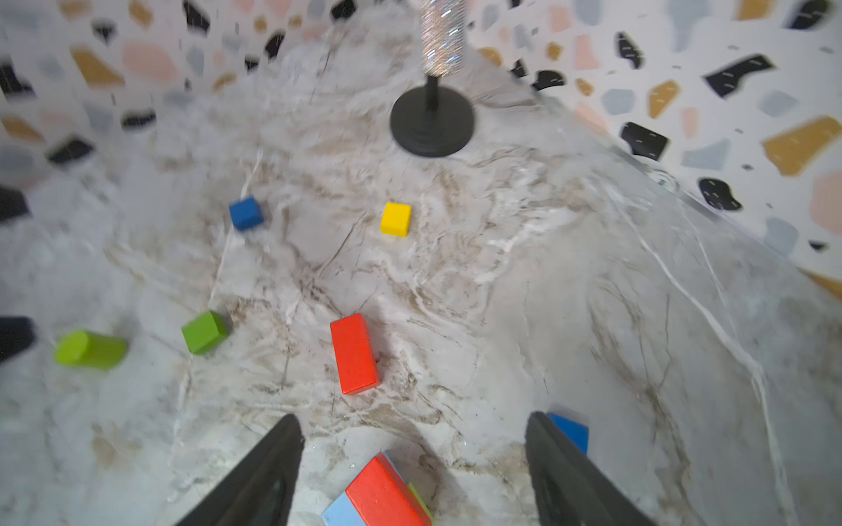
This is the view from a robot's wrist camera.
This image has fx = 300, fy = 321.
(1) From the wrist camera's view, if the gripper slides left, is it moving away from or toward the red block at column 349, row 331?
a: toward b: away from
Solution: a
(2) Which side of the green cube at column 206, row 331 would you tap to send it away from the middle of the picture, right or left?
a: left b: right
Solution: b
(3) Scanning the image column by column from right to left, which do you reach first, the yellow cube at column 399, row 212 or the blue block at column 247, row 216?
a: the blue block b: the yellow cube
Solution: b
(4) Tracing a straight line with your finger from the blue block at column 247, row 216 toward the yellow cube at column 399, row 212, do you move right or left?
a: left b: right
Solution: b
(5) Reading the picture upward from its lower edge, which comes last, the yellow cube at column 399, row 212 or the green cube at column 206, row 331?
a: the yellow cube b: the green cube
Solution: a
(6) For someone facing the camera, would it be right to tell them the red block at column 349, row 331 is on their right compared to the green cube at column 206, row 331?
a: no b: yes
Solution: a
